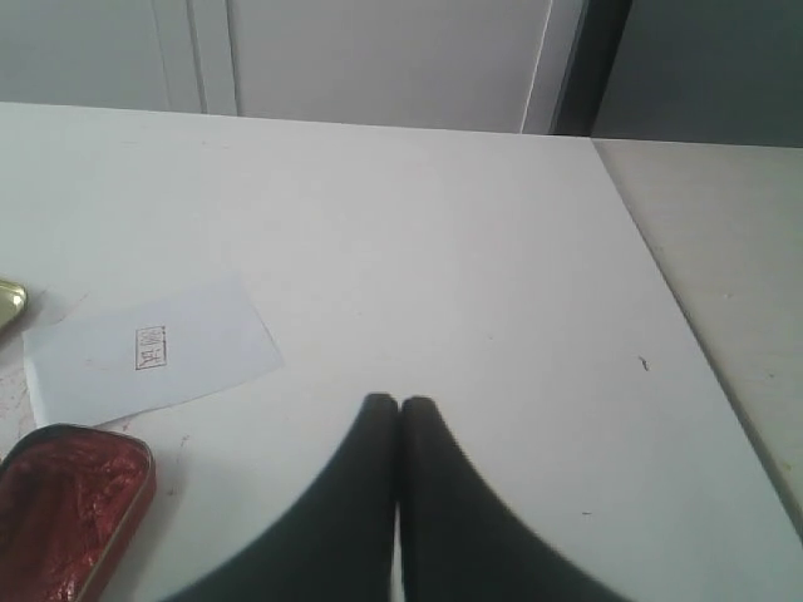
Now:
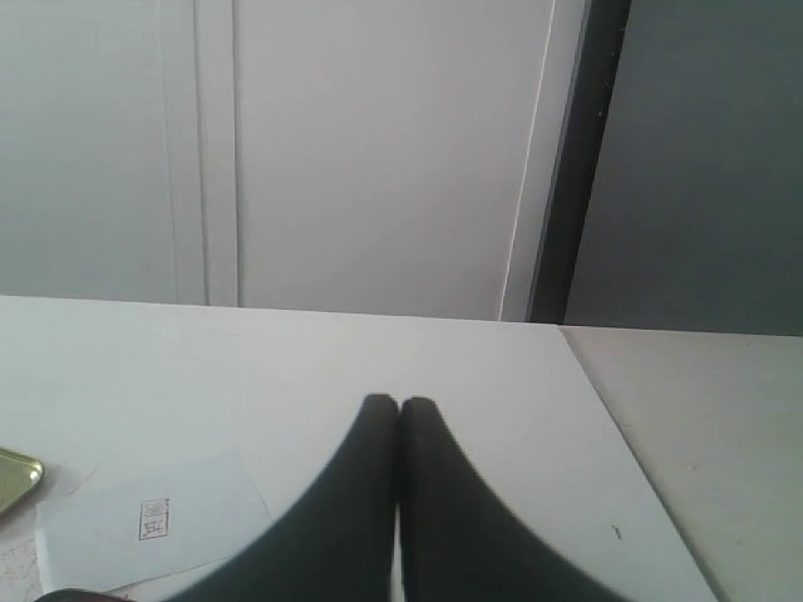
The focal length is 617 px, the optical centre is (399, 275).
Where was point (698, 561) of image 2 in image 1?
[728, 395]
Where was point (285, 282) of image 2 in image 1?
[285, 87]
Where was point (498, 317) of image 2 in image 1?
[520, 128]
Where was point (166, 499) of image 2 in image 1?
[162, 327]
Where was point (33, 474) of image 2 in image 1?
[16, 300]
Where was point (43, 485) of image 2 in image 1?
[28, 312]
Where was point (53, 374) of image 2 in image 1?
[30, 190]
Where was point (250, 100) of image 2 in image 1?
out of view
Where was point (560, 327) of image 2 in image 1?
[592, 141]
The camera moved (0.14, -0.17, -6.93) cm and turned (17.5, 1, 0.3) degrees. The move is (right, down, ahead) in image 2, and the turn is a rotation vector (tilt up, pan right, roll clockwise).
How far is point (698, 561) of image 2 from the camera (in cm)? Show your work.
Match in image 1: (728, 395)
Lens distortion: small
Without the rotation = (728, 395) rotated by (-17.5, -1, -0.3) degrees = (752, 606)
Parallax in x = 752 - 698 = 54 px
Pixels from centre = 752 - 399 = 353 px
Depth = (focal length * move right - pixels from centre * move ahead) / parallax = (617 * 0.14 - 353 * (-6.93)) / 54 = (86.38 - (-2446.29)) / 54 = 2532.67 / 54 = 46.9 cm
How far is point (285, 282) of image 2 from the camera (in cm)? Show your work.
Match in image 1: (285, 87)
Lens distortion: small
Without the rotation = (285, 87) rotated by (-17.5, -1, -0.3) degrees = (278, 281)
Parallax in x = 278 - 285 = -7 px, too small to triangulate
Depth by eye: about 118.1 cm
